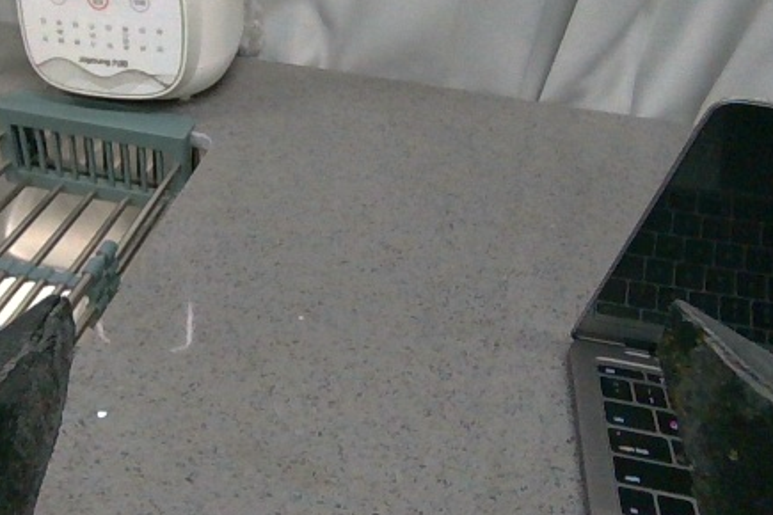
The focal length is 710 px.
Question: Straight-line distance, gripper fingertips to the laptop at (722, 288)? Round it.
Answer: Roughly 37 cm.

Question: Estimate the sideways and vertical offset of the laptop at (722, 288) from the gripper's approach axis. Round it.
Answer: Right: 23 cm, then down: 17 cm.

